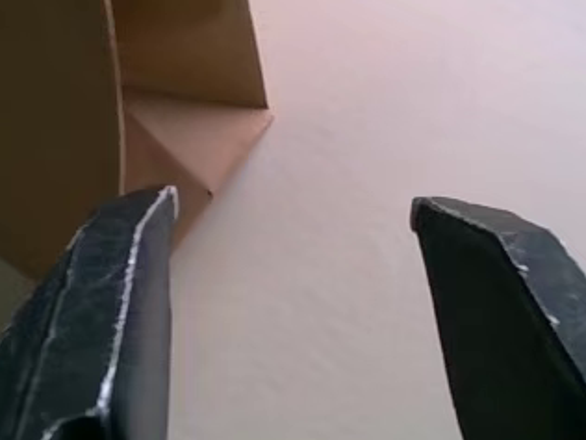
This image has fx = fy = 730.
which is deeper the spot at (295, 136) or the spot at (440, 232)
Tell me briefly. The spot at (295, 136) sits farther back.
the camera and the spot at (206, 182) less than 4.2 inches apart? no
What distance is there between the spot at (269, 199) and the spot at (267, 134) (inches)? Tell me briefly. That's roughly 0.9 inches.
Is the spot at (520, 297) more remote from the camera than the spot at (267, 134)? no
